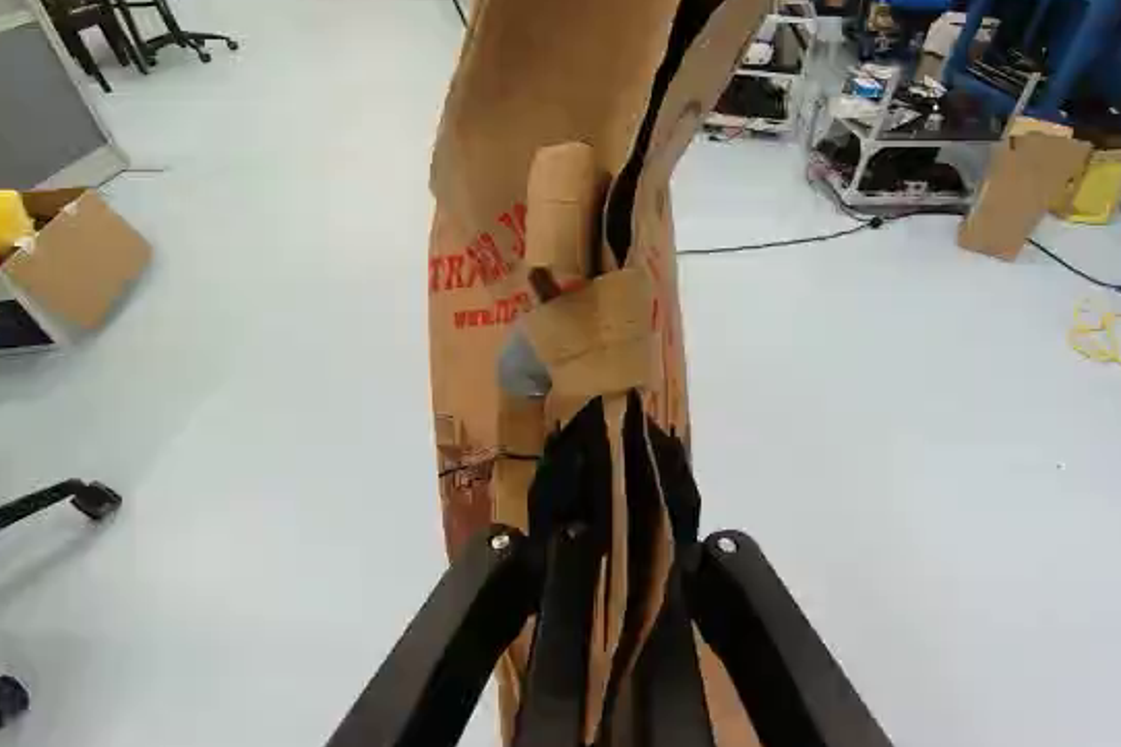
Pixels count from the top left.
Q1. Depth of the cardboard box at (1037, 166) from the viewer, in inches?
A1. 67.6 inches.

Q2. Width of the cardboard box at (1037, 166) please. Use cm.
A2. 25.1 centimetres.

